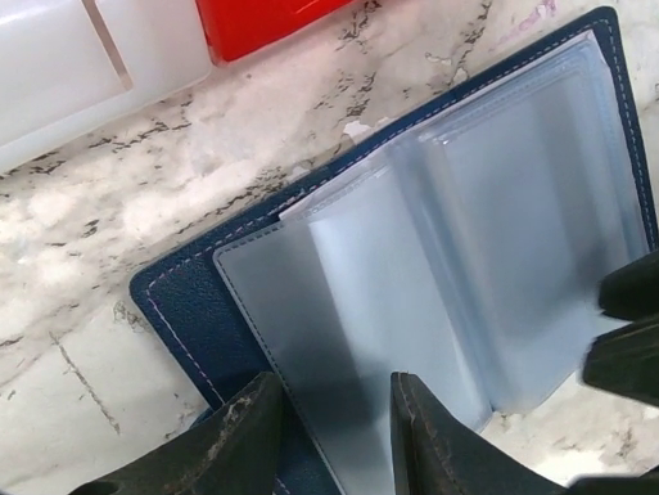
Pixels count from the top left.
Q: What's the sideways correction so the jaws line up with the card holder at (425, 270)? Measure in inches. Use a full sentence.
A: The lateral shift required before the jaws line up with the card holder at (425, 270) is 1.0 in right.
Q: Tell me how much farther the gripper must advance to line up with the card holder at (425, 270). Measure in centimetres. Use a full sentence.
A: The approach depth from the fingertips to the card holder at (425, 270) is about 3.0 cm.
